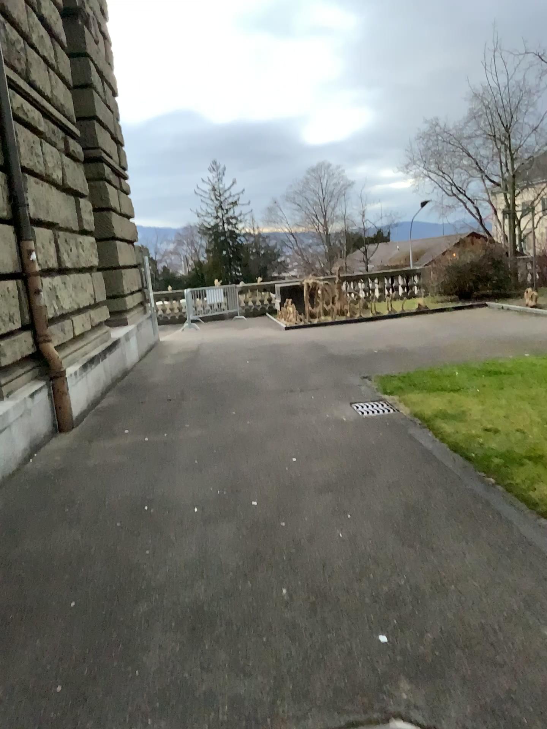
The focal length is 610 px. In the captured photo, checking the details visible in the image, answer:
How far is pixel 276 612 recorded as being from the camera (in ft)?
8.92

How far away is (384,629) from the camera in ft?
8.30

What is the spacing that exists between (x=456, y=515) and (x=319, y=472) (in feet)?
3.84

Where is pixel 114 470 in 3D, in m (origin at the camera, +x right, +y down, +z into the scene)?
(-1.25, 0.90, 4.80)

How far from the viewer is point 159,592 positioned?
9.65ft

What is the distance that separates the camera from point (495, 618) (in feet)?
8.38

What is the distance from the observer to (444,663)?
7.52ft

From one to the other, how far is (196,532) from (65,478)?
158 centimetres

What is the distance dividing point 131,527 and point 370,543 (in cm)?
145

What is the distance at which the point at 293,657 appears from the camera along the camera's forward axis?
2.39 m

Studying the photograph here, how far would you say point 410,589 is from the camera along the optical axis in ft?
9.26

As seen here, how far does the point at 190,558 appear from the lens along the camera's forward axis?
10.8 ft

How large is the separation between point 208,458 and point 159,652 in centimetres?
250

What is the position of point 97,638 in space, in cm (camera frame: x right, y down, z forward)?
(-75, 120, 259)

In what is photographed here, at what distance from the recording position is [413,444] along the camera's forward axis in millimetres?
4969

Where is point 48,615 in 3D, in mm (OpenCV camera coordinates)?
(-1028, 1188, 2785)
